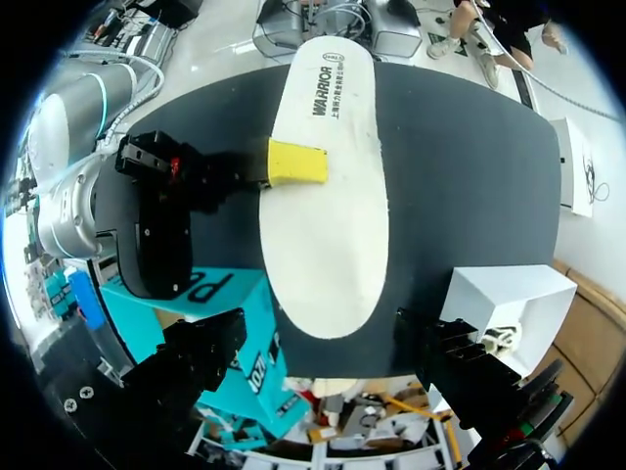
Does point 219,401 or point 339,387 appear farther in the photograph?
point 339,387

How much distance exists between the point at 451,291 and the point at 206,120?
569mm

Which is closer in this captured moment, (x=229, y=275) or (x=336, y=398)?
(x=229, y=275)

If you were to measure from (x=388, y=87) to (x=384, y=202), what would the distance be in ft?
0.90

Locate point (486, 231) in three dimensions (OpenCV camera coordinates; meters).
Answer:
(0.322, -0.022, 0.311)

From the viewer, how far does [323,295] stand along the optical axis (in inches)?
5.15

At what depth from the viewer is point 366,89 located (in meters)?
0.12

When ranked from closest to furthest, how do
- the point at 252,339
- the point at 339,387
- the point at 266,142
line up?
1. the point at 266,142
2. the point at 252,339
3. the point at 339,387

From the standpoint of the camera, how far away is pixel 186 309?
228 mm

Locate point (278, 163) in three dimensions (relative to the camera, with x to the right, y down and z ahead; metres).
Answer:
(-0.024, -0.043, 0.104)

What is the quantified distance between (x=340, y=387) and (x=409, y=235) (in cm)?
136.8

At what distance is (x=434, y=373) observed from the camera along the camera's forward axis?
60 mm

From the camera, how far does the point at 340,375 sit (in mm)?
436

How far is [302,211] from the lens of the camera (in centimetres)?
12.6

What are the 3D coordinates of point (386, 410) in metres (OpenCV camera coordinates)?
(0.625, 1.627, 1.436)

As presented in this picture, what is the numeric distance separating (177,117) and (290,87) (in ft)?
1.18

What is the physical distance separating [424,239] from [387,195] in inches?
3.97

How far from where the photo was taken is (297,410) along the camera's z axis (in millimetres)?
1137

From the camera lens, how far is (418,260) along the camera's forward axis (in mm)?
339

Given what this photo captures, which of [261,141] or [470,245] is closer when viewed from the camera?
[261,141]

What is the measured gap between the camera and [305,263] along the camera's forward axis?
129 mm

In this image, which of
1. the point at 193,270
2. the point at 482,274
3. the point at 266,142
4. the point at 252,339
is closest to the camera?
the point at 266,142

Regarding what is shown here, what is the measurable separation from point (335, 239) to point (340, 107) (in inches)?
3.68
